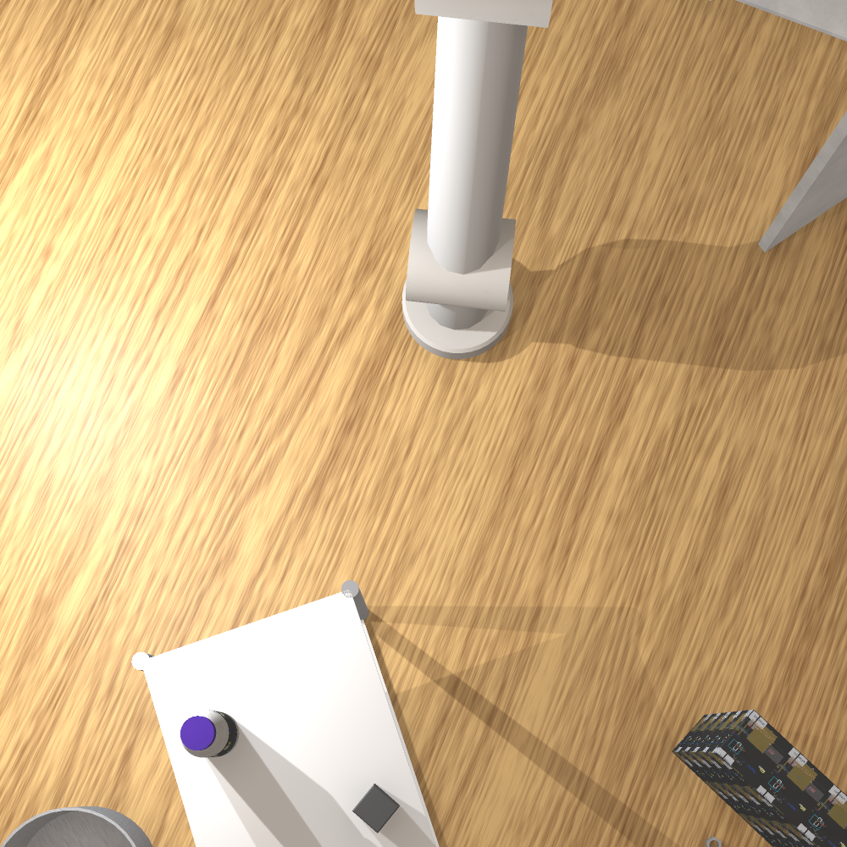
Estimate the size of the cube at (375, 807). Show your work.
Physical size ≈ 3.3 cm
Endpoints: (364, 821), (387, 794)
Size in pixels = √((387 - 364)² + (821 - 794)²) = 35 px
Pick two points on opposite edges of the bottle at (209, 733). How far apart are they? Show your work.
Physical size ≈ 4.1 cm
Endpoints: (209, 710), (209, 756)
Size in pixels = 756 - 710 = 46 px
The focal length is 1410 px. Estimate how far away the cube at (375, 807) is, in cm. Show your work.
Distance = focal length × physical size / size in pixels = 1410 × 3.3 / 35 = 132.9 cm
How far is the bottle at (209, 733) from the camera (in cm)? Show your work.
Distance = focal length × physical size / size in pixels = 1410 × 4.1 / 46 = 125.7 cm
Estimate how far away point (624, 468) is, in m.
1.694
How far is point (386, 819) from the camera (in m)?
1.319
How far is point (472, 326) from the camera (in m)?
1.697
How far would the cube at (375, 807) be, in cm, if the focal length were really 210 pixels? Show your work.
Distance = focal length × physical size / size in pixels = 210 × 3.3 / 35 = 19.8 cm
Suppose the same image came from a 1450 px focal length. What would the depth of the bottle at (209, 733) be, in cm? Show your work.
Distance = focal length × physical size / size in pixels = 1450 × 4.1 / 46 = 129.2 cm
